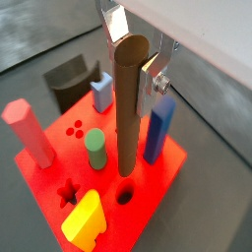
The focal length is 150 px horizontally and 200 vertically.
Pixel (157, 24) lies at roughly 8 centimeters from the camera.
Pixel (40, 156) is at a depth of 25 centimeters.
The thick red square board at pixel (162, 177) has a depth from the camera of 27 centimeters.
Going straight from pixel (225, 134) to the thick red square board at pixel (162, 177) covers 20 centimeters.
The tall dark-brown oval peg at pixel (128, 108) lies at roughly 14 centimeters from the camera.
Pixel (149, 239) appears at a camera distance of 27 centimeters.
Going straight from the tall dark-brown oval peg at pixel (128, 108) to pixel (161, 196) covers 16 centimeters.
